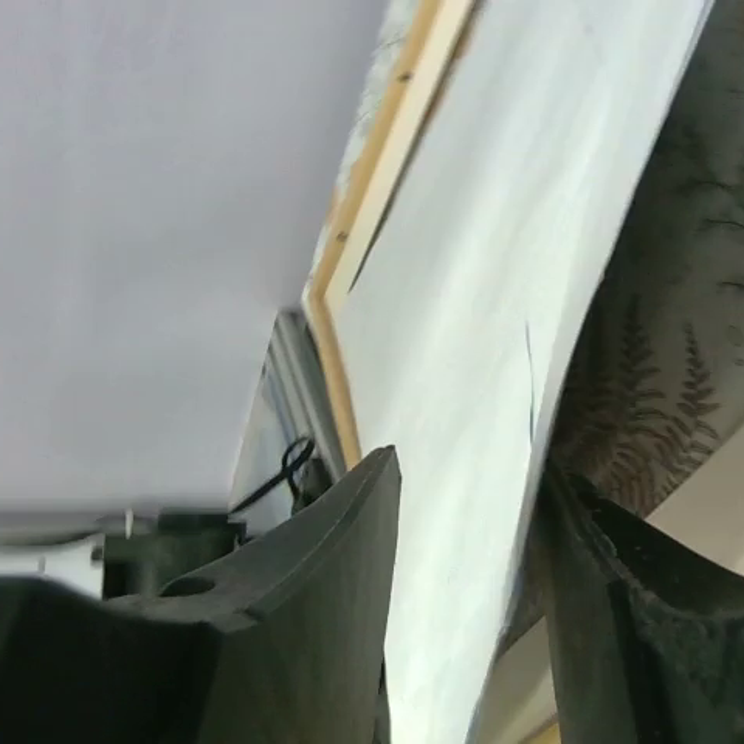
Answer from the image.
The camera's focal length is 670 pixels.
How long is a straight line from the fingertips to the sheet seen at (x=459, y=318)? (Unit: inches)

9.0

